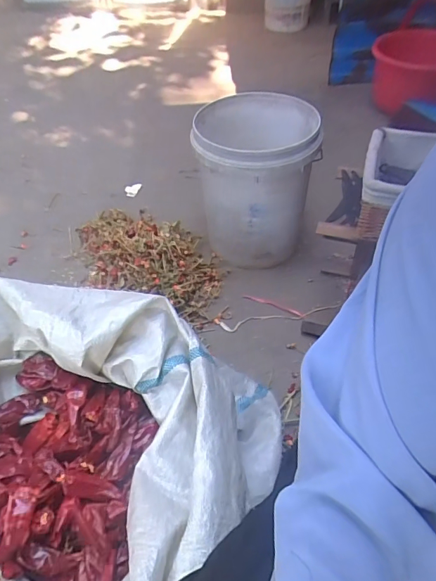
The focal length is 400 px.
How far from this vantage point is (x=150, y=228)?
1.142 metres

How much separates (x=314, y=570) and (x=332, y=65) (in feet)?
6.260

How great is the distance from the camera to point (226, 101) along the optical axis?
985mm

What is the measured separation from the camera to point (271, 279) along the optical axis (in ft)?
3.574

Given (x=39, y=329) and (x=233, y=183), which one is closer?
(x=39, y=329)

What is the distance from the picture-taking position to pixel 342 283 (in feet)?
3.497

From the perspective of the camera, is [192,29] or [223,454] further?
[192,29]

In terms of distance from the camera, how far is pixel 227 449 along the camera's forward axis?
0.520 m

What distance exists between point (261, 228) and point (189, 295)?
0.245m

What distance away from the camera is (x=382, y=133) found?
760 mm

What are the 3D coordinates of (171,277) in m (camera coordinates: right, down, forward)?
(-0.113, -0.032, 0.988)

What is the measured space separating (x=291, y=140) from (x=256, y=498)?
811mm

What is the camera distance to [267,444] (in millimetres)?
671

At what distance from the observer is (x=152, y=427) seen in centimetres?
62.4

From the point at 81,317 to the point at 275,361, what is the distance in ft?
1.555

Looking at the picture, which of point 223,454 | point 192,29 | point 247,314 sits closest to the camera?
point 223,454

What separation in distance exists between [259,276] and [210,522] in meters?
0.722

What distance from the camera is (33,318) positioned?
1.926 feet

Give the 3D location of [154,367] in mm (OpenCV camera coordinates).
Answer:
(-94, 114, 595)

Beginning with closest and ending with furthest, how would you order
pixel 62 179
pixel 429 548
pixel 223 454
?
pixel 429 548 → pixel 223 454 → pixel 62 179

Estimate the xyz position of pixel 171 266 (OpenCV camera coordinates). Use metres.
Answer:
(-0.119, -0.062, 1.022)

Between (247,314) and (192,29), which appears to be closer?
(247,314)

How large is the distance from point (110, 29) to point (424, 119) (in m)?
1.871
